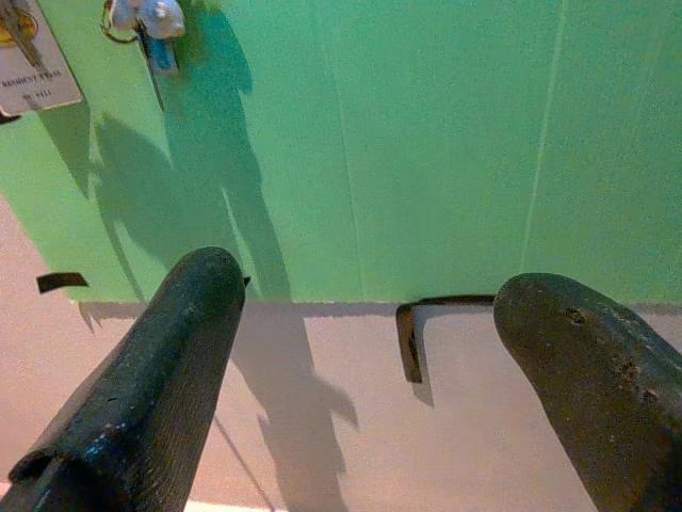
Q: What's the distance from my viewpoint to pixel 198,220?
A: 337 millimeters.
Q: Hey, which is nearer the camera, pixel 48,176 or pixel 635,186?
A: Pixel 635,186.
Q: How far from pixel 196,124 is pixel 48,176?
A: 140 millimeters.
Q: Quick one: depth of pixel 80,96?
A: 290 millimeters.
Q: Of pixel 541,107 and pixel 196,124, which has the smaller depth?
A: Pixel 541,107.
